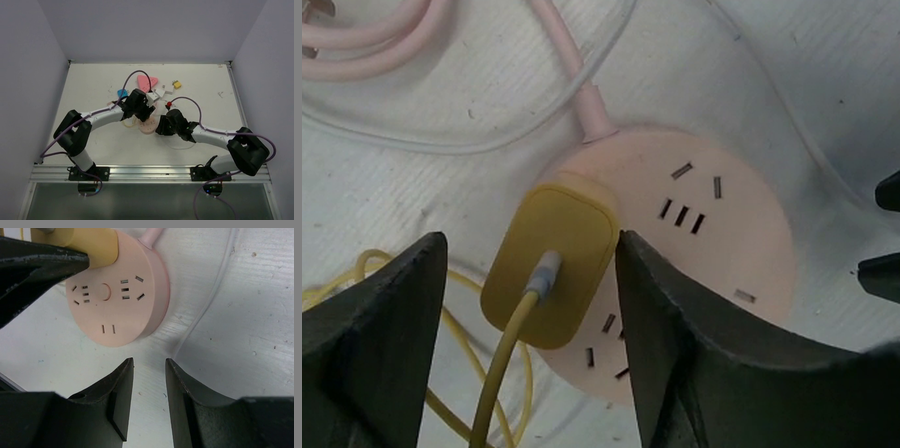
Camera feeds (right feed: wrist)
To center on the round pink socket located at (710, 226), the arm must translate right.
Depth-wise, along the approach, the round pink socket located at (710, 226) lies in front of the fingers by 0.017 metres.
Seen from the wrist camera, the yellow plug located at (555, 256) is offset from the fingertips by 0.007 metres to the right.
